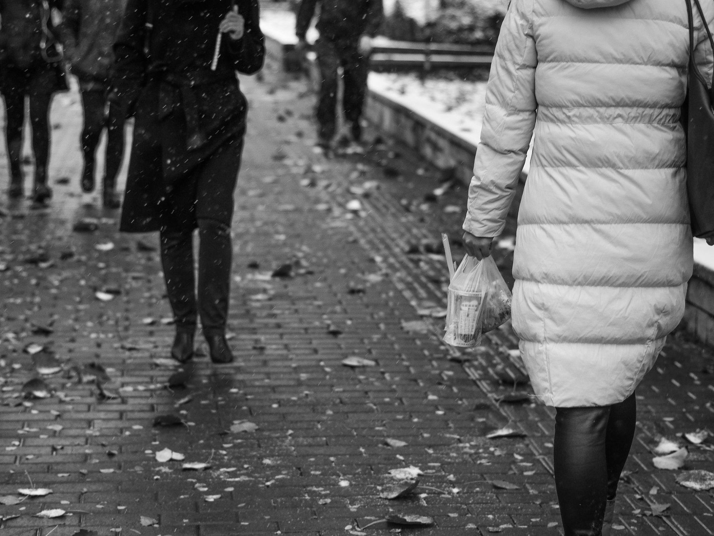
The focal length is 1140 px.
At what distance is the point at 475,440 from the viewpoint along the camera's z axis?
15.9 feet

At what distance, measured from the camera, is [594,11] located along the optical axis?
3.23 m

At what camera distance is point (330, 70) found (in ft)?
39.9

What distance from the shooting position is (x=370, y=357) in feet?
19.6

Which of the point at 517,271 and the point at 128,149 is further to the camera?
the point at 128,149

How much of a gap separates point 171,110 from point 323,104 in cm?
697

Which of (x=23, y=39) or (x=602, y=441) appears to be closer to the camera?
(x=602, y=441)

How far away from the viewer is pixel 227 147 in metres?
5.56

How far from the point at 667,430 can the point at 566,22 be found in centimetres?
237

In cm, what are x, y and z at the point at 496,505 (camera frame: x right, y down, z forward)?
(51, 87, 418)

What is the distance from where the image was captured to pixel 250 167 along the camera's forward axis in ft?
37.5

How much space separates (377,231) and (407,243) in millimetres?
433

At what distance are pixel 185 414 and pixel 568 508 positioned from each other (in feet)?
7.19

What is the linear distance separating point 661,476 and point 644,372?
3.98 ft

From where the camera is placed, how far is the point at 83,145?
9473 millimetres

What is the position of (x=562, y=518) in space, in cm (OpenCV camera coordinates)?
(64, 78, 356)

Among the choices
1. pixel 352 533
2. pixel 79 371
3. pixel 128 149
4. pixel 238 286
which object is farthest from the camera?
pixel 128 149

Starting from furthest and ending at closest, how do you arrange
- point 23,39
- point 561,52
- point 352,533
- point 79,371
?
point 23,39
point 79,371
point 352,533
point 561,52

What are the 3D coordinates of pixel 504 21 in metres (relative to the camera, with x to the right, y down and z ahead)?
(0.44, -0.73, 3.38)

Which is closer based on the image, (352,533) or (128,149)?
(352,533)

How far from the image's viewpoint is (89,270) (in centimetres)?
755

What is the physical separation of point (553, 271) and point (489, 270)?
390 mm

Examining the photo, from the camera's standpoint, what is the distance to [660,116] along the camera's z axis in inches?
131
